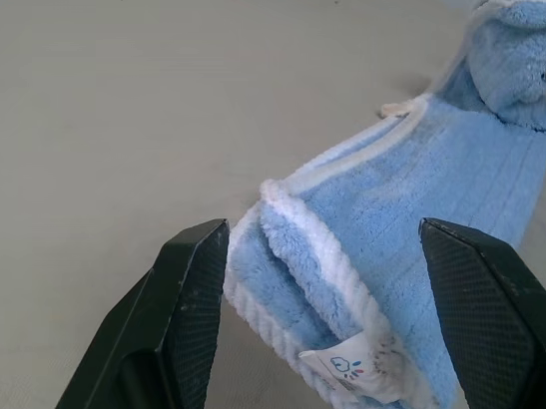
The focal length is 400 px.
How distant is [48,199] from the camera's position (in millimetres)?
166

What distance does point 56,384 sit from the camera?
11.7cm

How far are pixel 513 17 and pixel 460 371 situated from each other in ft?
0.74

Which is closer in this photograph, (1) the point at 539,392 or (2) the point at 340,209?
(1) the point at 539,392

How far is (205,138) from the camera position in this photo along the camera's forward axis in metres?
0.22

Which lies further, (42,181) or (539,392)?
(42,181)

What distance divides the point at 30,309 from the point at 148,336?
9.3 cm

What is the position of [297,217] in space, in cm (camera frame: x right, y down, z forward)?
(0.8, 0.4, 13.1)

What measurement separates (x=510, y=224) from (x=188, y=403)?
19.4 centimetres

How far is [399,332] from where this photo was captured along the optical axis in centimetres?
12.4

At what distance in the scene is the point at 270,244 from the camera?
5.36 inches

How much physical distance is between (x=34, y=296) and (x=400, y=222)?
141mm

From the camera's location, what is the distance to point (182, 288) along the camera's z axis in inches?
2.70

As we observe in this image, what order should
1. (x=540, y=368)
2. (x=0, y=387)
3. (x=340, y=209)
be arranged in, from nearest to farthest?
(x=540, y=368), (x=0, y=387), (x=340, y=209)

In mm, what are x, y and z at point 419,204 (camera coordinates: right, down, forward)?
(69, 0, 184)

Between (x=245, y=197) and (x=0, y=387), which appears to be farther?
(x=245, y=197)

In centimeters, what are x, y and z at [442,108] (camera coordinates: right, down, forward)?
(11.3, -6.4, 25.6)

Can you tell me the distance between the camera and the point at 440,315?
3.59 inches

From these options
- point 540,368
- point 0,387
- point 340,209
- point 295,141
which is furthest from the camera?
point 295,141

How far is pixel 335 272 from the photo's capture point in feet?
0.39

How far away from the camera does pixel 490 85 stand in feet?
0.82

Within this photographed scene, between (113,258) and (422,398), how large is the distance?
115 mm

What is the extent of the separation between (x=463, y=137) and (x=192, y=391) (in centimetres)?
22.1
